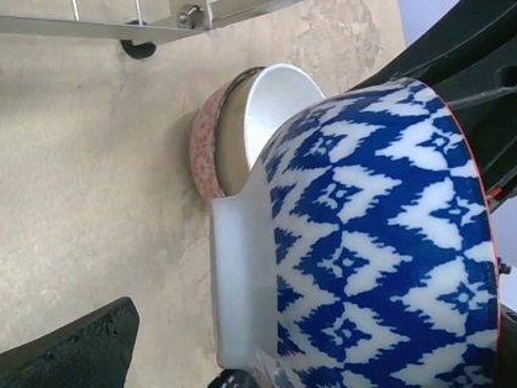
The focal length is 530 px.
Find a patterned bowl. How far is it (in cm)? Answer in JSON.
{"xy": [355, 313], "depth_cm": 10.7}
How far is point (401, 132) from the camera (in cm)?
11.3
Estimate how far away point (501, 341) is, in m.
0.11
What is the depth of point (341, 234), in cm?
10.9
